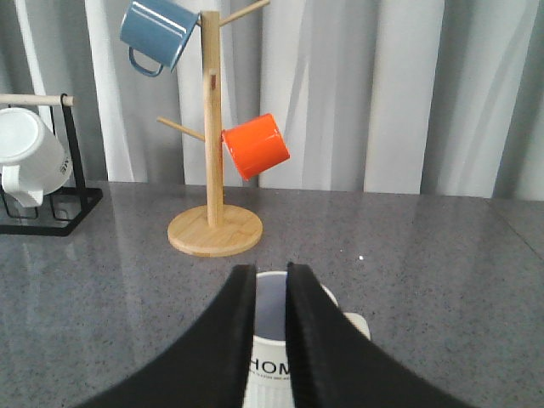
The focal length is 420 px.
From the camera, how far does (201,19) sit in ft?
1.54

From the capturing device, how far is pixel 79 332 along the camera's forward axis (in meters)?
0.41

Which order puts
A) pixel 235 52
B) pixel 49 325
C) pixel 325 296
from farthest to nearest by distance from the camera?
pixel 235 52
pixel 49 325
pixel 325 296

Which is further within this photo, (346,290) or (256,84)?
(256,84)

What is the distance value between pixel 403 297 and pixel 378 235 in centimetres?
13.6

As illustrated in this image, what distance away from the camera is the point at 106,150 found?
2.389 feet

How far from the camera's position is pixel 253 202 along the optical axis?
679 mm

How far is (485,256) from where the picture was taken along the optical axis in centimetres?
55.1

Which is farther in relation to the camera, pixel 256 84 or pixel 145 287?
pixel 256 84

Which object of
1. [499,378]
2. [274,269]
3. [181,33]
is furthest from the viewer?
[274,269]

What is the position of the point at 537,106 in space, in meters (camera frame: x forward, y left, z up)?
(0.659, -0.419, 0.137)

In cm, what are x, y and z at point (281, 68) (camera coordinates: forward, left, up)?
(64.1, -1.9, 19.2)

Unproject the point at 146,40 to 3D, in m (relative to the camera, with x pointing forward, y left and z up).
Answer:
(0.459, 0.133, 0.167)

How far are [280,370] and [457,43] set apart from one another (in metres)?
0.55

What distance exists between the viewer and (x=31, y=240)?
55.7 cm

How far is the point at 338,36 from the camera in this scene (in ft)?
2.04

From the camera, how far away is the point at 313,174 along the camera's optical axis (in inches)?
28.33

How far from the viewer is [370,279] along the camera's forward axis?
0.50 metres

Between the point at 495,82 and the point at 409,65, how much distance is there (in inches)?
5.02

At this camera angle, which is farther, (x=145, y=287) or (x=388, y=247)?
(x=388, y=247)

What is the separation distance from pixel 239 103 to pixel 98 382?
18.31 inches

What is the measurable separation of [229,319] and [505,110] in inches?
27.04

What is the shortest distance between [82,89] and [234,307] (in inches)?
28.64
